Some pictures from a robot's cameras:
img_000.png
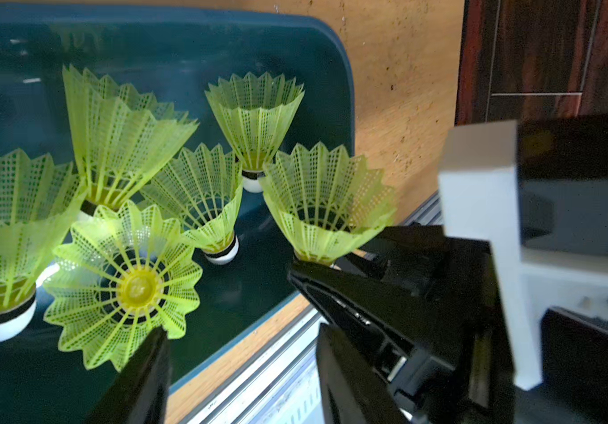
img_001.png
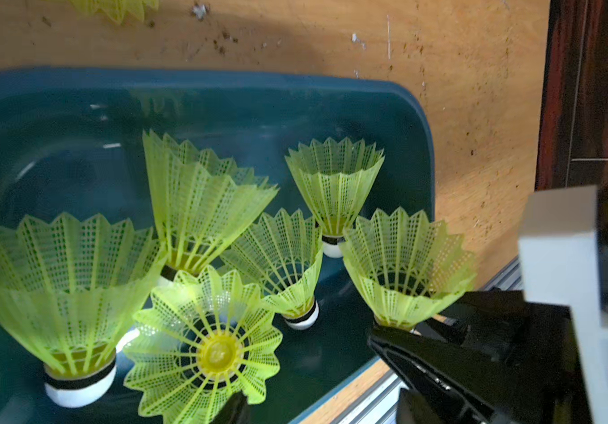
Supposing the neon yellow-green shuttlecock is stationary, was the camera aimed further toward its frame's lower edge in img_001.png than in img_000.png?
no
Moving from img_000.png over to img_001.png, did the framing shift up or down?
up
